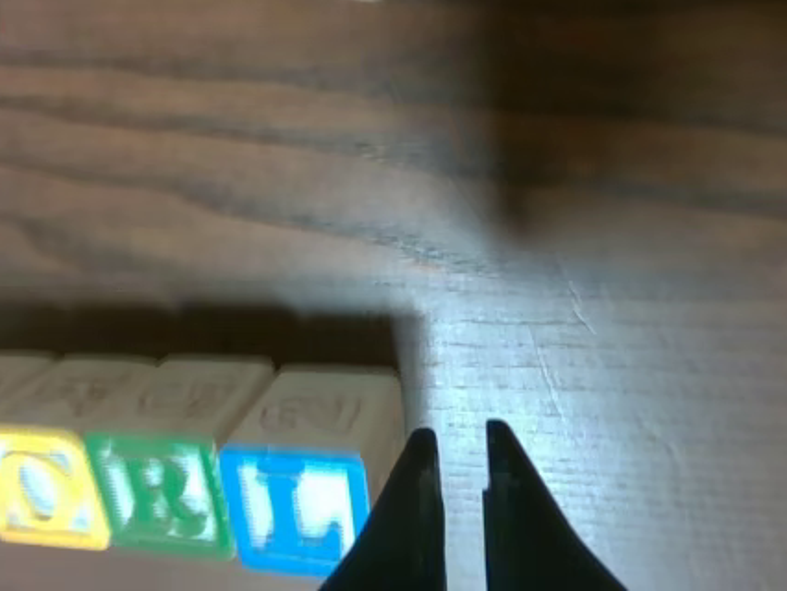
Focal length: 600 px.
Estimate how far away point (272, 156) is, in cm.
12.5
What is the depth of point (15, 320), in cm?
15.2
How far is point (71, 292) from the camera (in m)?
0.146
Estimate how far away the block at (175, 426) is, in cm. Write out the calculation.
Real span ≈ 4.2 cm
Opposite edges: (156, 550), (186, 359)
Apparent span = sqrt((186 - 156)^2 + (550 - 359)^2) = 193 px
Depth = focal length * real span / apparent span = 600 * 4.2 / 193 = 13.1 cm
